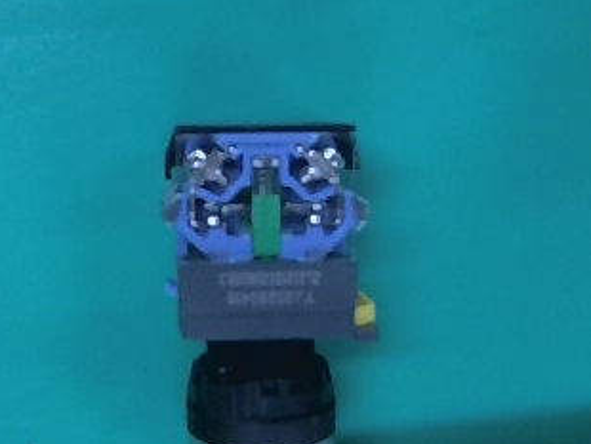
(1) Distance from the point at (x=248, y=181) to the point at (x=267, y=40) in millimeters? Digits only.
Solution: 38
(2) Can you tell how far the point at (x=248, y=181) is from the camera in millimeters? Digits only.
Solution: 160
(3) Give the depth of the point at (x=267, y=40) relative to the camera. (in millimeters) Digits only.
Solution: 183
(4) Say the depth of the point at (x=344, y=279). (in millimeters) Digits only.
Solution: 163
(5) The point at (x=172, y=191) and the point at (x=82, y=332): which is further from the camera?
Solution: point at (x=82, y=332)
